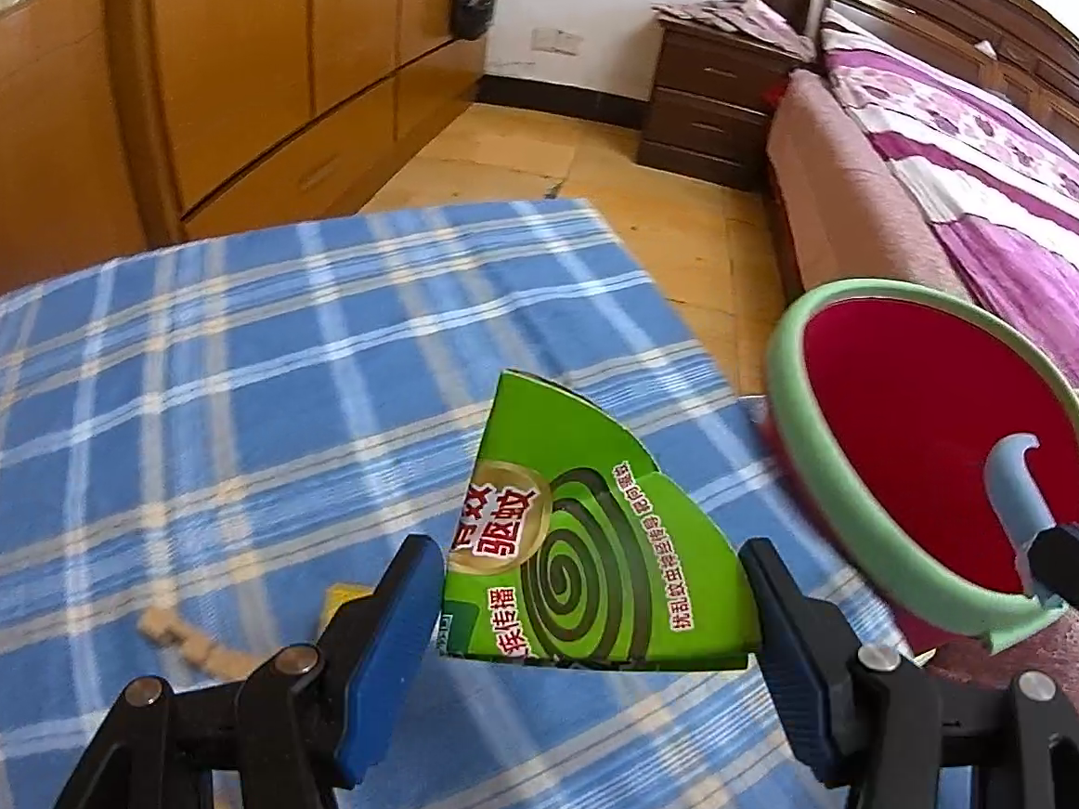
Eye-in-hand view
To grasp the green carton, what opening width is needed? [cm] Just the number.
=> 5.7
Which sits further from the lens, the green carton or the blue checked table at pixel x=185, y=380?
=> blue checked table
